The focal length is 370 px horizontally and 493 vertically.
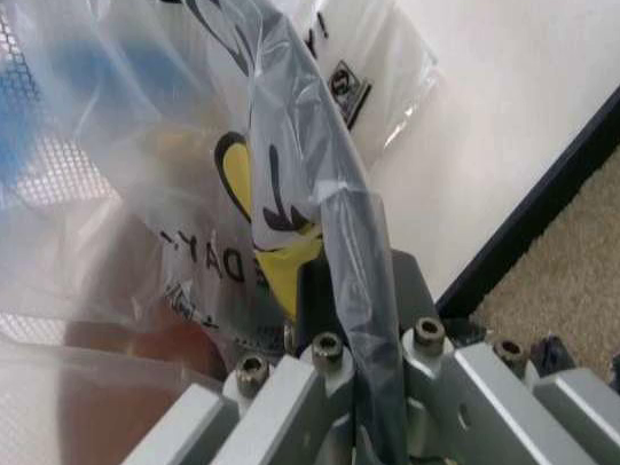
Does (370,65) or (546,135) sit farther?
(546,135)

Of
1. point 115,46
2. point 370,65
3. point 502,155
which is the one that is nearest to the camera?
point 115,46

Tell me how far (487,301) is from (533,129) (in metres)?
0.17

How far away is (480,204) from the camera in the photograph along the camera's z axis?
446 mm

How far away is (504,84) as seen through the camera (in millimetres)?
393

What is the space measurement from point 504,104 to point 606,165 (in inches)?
6.14

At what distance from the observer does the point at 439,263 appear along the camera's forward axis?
46.8cm

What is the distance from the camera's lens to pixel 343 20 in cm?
33.1

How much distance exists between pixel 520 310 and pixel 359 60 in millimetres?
308

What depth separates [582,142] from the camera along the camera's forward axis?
43.4 cm

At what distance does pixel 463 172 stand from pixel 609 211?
0.557ft

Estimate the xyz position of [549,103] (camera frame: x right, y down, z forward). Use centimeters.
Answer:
(26.6, -10.7, 41.1)

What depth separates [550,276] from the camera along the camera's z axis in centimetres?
44.3

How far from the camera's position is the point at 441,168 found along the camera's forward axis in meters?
0.42

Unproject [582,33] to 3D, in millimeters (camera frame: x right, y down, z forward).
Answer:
(285, -155, 388)

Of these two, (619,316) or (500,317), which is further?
(500,317)

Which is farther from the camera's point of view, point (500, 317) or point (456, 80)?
point (500, 317)

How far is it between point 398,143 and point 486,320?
0.23m

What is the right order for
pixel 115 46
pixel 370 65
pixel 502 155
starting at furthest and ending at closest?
pixel 502 155
pixel 370 65
pixel 115 46

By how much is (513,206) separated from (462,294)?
104 millimetres

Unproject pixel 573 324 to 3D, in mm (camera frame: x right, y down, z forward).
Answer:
(292, 77, 406)

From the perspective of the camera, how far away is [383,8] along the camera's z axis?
0.34m

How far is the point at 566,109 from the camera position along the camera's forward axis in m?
0.42
